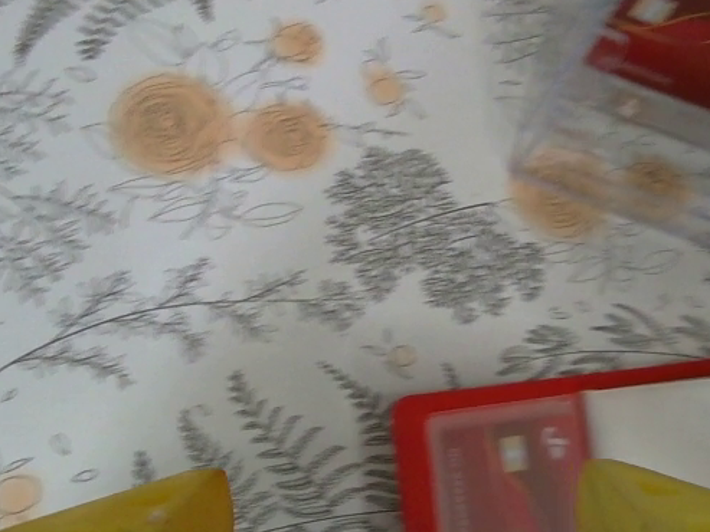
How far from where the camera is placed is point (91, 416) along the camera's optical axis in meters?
0.179

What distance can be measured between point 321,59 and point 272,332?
107 millimetres

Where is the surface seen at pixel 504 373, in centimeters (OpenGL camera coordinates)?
(5.4, -3.8, -19.6)

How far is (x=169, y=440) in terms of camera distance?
0.180 metres

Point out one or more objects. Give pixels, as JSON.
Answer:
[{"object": "clear box", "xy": [677, 130]}]

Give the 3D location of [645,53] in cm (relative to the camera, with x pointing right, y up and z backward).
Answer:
(10.2, 7.5, -19.1)

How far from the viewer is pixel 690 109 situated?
0.207 meters

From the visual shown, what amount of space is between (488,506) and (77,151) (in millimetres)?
184

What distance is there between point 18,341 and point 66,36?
0.110 m

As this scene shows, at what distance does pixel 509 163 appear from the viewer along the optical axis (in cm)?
21.8

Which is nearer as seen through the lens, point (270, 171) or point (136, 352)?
point (136, 352)

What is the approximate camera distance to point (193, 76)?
21.3 cm

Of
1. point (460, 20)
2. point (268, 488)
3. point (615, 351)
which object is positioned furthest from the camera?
point (460, 20)

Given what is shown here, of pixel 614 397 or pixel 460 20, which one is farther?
pixel 460 20

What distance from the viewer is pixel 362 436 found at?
186 millimetres

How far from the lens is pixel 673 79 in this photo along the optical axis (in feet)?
0.646

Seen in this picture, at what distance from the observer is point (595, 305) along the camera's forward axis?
206 mm

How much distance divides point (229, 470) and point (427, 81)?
6.32 inches
